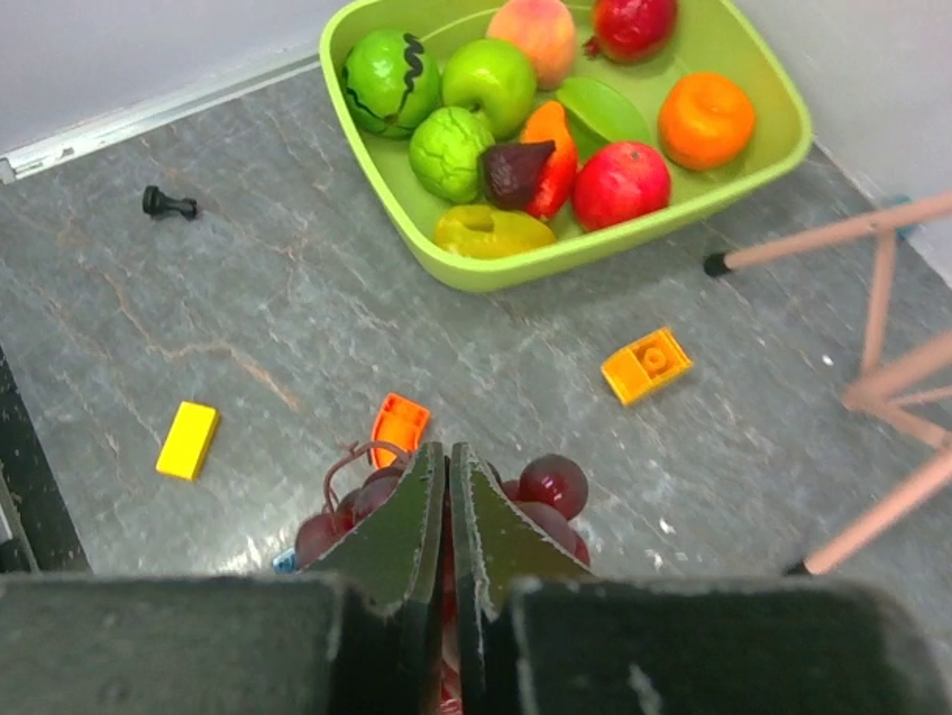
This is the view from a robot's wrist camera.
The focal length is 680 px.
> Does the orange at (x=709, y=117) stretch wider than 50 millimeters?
Yep
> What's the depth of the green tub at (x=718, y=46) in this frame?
594 millimeters
